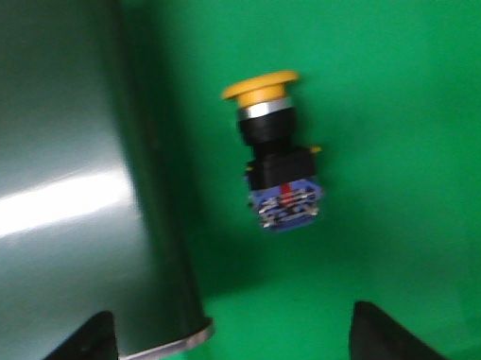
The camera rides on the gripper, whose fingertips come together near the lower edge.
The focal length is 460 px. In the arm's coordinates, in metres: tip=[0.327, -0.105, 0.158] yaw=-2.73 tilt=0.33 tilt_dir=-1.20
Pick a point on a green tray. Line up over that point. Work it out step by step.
Green tray: pixel (415, 94)
Going straight down, the gripper lands at: (235, 266)
Error right in the image: about 0.102 m
Error up in the image: about 0.093 m
Image right, in the arm's axes = (cos(yaw), sin(yaw)) = (cos(-2.73), sin(-2.73)) = (-0.916, -0.400)
Image up, in the arm's axes = (-sin(yaw), cos(yaw)) = (0.400, -0.916)
Move = error right * image right + error up * image up = 0.102 * (-0.916, -0.400) + 0.093 * (0.400, -0.916) = (-0.056, -0.126) m
New position = tip + move = (0.327, -0.105) + (-0.056, -0.126) = (0.271, -0.231) m
Length of the move = sqrt((-0.056)^2 + (-0.126)^2) = 0.138 m
Lined up to begin with (within 0.02 m)? 0.138 >= 0.02, so no
